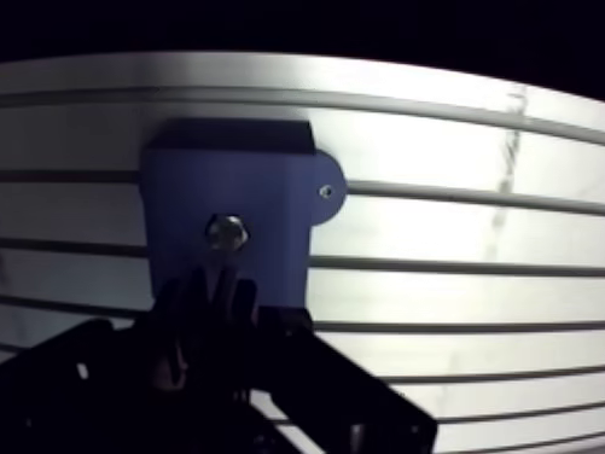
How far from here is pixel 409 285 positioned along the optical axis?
0.296 meters

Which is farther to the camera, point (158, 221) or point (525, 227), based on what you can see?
point (525, 227)

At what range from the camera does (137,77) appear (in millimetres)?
237

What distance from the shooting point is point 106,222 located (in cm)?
27.3

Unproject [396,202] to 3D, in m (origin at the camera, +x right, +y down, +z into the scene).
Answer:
(0.056, -0.015, 0.271)

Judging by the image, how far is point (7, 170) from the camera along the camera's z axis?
0.855ft

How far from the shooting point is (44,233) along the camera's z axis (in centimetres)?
27.5

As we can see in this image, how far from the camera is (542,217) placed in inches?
10.91

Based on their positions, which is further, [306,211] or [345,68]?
[345,68]

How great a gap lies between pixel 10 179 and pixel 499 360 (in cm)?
37.9

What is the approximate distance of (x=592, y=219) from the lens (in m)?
0.278

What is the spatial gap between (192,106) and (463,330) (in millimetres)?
238

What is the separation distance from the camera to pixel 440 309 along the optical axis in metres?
0.305

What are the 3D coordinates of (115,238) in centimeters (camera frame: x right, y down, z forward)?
(-11.9, 0.7, 27.8)

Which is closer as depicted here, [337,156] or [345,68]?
[345,68]

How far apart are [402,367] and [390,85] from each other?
0.202m

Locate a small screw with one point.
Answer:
[325, 188]

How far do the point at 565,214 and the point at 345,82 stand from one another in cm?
17.2
